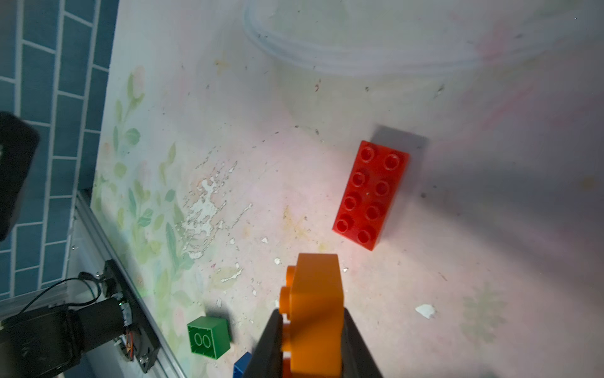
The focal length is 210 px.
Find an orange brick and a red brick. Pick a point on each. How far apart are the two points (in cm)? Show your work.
Orange brick: pixel (315, 287), depth ~ 7.8 cm
Red brick: pixel (371, 194), depth ~ 14.1 cm
Offset in the image plane ~ 5.2 cm
Depth offset = 14.1 - 7.8 = 6.3 cm
Total distance = sqrt(offset in the image plane**2 + depth offset**2) = sqrt(5.2**2 + 6.3**2) = 8.2 cm
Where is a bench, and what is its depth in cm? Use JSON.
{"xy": [473, 261], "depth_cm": 13.2}
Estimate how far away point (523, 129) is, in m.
0.118
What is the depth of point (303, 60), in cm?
18.3
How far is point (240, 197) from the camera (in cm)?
22.8
